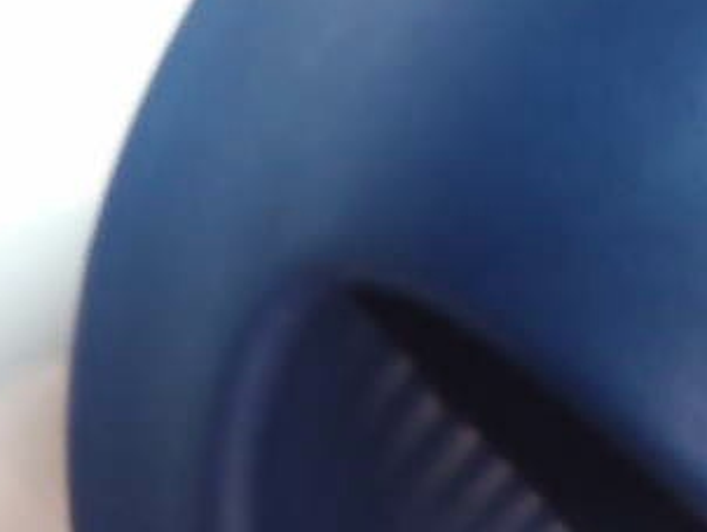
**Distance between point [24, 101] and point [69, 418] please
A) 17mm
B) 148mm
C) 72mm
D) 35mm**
D

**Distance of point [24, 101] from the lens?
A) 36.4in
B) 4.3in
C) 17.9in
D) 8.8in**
B

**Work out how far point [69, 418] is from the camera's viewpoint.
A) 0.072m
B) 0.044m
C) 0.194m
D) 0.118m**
D

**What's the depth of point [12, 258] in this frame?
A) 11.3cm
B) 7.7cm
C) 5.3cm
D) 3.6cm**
A

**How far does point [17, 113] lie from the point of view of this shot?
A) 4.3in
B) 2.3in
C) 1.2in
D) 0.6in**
A

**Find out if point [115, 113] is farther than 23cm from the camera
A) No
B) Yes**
A

